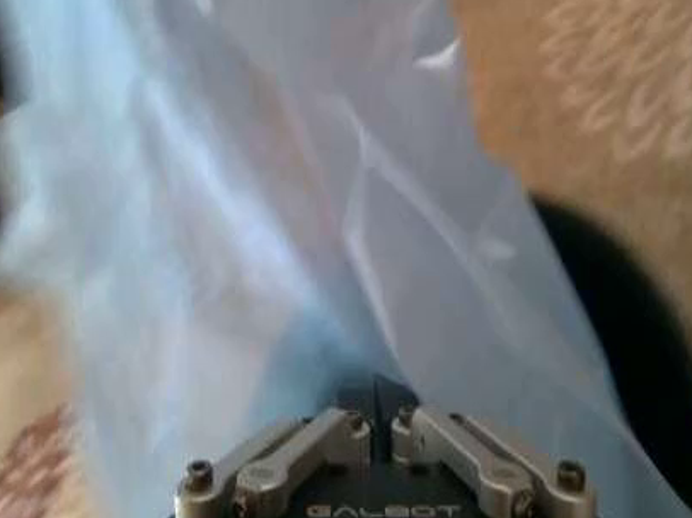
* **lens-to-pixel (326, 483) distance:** 11.0cm
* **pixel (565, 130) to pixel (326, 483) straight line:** 61.0cm
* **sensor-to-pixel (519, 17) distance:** 78.8cm
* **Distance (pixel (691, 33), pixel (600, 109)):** 11.2cm
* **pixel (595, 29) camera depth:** 69.4cm
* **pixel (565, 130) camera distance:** 64.4cm
